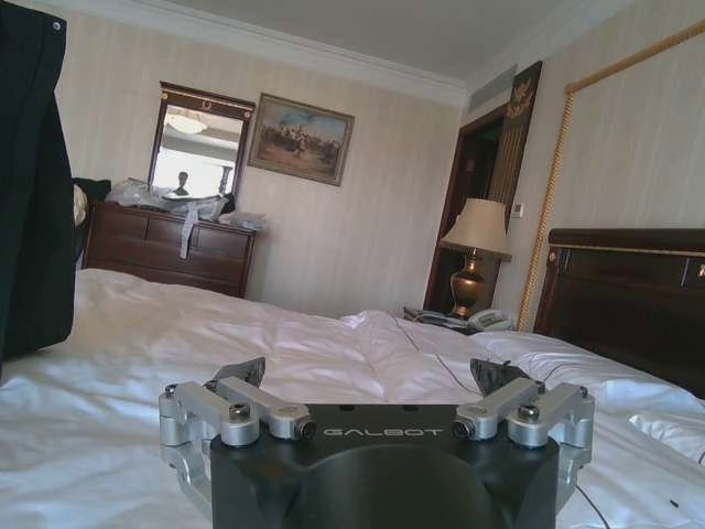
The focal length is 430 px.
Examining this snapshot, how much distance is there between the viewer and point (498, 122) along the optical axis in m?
3.243

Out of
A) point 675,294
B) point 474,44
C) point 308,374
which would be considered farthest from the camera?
point 474,44

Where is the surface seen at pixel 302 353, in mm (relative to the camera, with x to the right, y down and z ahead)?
(-124, 235, 1187)

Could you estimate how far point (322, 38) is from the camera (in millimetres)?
3537

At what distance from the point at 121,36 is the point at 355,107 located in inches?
77.36

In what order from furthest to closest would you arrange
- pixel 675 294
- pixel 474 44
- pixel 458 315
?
pixel 474 44 → pixel 458 315 → pixel 675 294

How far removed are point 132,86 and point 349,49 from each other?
1.815 m

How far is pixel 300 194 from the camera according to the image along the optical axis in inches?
147.98

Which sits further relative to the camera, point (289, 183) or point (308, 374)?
point (289, 183)

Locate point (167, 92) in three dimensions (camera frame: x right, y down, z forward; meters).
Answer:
(-1.442, -1.414, 3.440)

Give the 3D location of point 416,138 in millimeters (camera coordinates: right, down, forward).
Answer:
(623, -1164, 3868)

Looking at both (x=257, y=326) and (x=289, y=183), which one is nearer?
(x=257, y=326)

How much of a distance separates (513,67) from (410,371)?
2.860 meters

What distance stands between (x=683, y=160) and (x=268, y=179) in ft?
9.464

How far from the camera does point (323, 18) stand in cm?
319.9

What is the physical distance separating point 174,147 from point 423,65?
7.263 feet

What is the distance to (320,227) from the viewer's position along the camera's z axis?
3.811m

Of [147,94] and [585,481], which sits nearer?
[585,481]

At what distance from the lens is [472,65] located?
3508 mm

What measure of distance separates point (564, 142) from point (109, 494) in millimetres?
2534

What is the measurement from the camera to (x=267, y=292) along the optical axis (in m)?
3.793

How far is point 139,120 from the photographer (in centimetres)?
350.3

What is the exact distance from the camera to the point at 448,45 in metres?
3.264
